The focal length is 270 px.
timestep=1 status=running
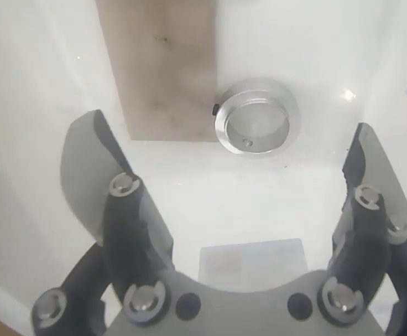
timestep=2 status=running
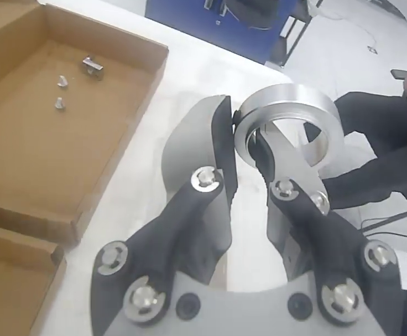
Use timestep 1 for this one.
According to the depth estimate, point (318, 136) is 6.3 inches from the camera.
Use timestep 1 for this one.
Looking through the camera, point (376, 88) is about 5.1 inches away.
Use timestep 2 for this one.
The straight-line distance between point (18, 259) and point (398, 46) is 164.1 inches.
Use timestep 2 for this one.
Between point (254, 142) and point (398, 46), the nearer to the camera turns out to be point (254, 142).
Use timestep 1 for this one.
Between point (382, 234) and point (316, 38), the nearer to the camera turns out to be point (382, 234).
